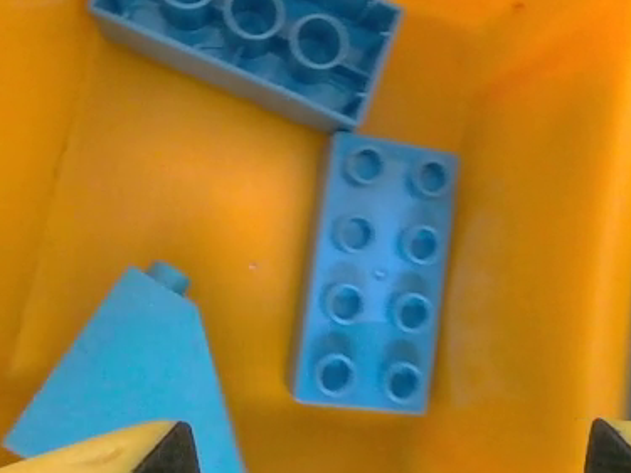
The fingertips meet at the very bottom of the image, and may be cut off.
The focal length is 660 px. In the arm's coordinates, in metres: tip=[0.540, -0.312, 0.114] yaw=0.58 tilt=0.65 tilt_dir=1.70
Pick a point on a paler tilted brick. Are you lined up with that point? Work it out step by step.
Paler tilted brick: at (137, 391)
Spot straight below the gripper: (307, 392)
Error right in the image ~ -0.037 m
Error up in the image ~ 0.004 m
Image right, in the arm's axes = (cos(yaw), sin(yaw)) = (cos(0.58), sin(0.58)) = (0.836, 0.548)
Image up, in the arm's axes = (-sin(yaw), cos(yaw)) = (-0.548, 0.836)
Move = error right * image right + error up * image up = -0.037 * (0.836, 0.548) + 0.004 * (-0.548, 0.836) = (-0.033, -0.017) m
New position = tip + move = (0.540, -0.312) + (-0.033, -0.017) = (0.507, -0.329) m
Distance to move = sqrt((-0.033)**2 + (-0.017)**2) = 0.037 m
Lined up (within 0.02 m)? 0.037 >= 0.02, so no
